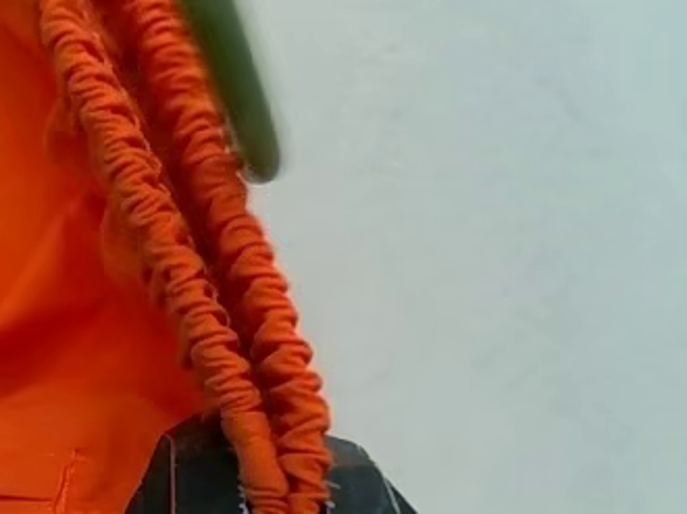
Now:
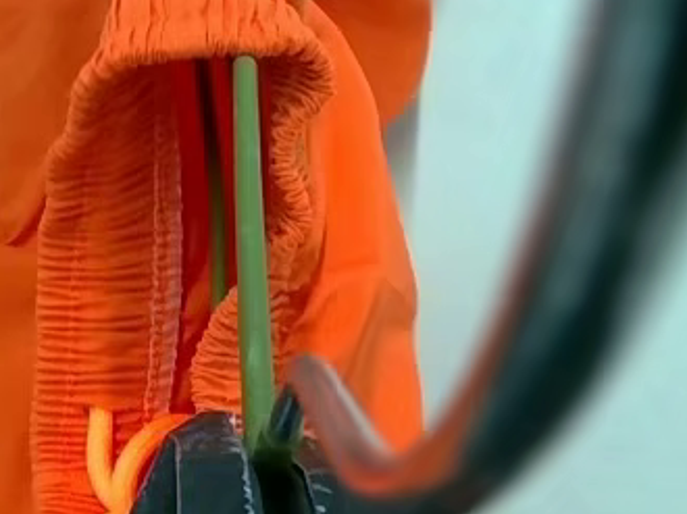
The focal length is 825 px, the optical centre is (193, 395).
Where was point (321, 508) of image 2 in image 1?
on the gripper
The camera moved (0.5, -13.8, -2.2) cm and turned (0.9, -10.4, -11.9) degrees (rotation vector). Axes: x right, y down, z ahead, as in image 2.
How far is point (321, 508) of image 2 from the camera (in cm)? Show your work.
Same point in image 1: it moves with the camera, so can't triangulate
Estimated depth ≈ 7.2 cm
